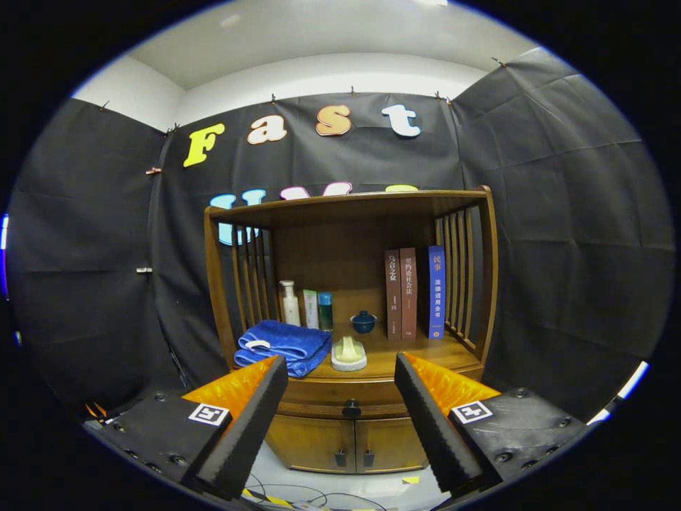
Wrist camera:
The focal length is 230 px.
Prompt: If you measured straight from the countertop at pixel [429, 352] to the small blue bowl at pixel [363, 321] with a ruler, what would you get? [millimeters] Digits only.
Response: 214

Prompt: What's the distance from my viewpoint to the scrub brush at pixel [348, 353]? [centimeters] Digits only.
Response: 43.0

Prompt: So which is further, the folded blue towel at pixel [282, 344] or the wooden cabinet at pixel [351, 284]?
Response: wooden cabinet

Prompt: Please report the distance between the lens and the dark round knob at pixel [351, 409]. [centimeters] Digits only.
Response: 35.5

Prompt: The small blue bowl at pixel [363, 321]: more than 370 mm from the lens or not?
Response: yes

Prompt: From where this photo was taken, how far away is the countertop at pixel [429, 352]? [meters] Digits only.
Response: 0.461

